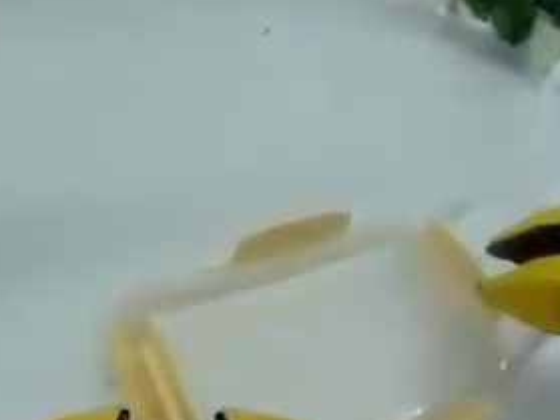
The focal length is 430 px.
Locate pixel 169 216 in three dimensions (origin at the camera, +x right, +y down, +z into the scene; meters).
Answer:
(-0.057, 0.003, 0.215)

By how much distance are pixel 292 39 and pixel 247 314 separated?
38.2 cm

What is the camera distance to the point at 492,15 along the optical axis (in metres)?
0.686

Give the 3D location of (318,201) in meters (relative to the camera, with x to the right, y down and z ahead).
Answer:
(0.023, -0.005, 0.251)

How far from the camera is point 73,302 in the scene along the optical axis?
6.41 inches

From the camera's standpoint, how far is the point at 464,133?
38.3 cm

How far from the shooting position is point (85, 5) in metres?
0.473

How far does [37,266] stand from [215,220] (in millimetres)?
94

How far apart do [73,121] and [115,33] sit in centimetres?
19.1

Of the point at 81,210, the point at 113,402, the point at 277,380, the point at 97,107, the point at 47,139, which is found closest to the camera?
the point at 113,402

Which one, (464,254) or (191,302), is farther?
(464,254)

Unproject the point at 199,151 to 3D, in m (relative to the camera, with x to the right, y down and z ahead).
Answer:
(-0.050, -0.037, 0.264)

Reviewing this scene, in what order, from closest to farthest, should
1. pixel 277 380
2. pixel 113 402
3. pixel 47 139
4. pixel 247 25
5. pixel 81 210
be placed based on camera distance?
pixel 113 402 < pixel 277 380 < pixel 81 210 < pixel 47 139 < pixel 247 25

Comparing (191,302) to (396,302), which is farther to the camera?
(396,302)

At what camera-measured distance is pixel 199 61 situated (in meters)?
0.374

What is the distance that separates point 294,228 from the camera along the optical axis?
22.9cm

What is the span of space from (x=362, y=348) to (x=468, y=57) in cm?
62.4

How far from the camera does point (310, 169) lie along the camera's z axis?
0.275 metres

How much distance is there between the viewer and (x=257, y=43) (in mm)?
442

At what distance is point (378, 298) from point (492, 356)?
72 mm

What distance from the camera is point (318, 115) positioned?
1.102ft

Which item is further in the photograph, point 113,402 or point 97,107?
point 97,107

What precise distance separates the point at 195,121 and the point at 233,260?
128 millimetres
